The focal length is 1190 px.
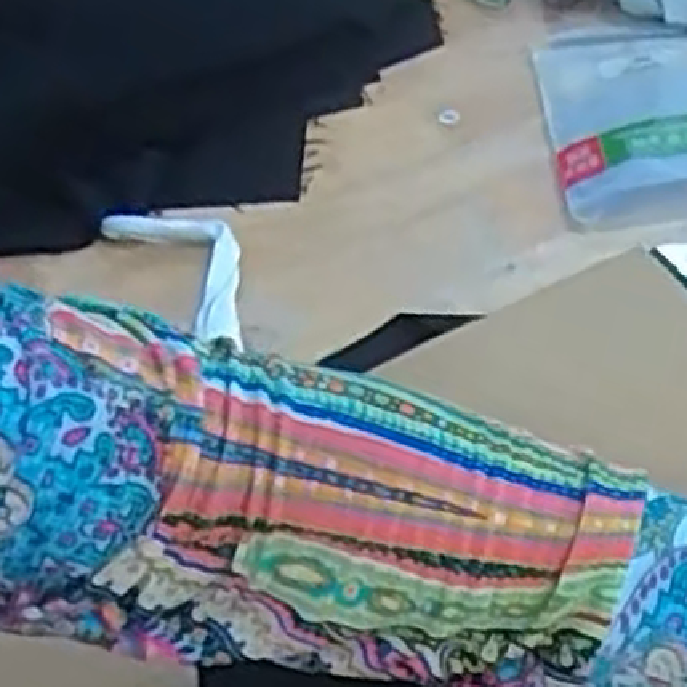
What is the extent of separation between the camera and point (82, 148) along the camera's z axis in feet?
2.255

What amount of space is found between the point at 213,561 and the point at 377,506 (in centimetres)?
5.2

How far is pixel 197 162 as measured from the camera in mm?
671

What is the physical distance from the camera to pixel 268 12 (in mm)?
725

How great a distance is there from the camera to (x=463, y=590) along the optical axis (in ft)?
1.153

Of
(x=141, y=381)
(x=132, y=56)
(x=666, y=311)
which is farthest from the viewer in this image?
(x=132, y=56)

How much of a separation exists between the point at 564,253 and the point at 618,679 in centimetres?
26.2

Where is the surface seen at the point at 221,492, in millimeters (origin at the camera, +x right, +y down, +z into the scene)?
(-35, 43, 356)

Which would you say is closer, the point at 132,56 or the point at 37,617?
the point at 37,617

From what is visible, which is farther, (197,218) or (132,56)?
(132,56)

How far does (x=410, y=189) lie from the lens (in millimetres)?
630

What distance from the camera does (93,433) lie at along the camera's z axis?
33.2 cm

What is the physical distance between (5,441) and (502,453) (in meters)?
0.140

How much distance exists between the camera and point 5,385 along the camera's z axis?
1.046 feet

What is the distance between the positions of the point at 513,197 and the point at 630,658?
1.014 ft

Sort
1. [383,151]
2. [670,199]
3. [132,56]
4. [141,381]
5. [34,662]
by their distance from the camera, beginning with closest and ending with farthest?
[141,381]
[34,662]
[670,199]
[383,151]
[132,56]

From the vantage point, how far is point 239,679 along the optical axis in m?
0.420

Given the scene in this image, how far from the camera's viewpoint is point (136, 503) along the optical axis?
344 millimetres

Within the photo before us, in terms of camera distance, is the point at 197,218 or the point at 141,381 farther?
the point at 197,218

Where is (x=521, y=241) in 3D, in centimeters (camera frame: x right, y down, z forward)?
(8.8, -5.1, 58.1)

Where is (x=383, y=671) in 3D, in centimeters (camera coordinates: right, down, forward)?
(1.3, 10.0, 37.4)

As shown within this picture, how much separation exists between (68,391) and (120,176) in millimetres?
360

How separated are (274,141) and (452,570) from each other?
376 millimetres
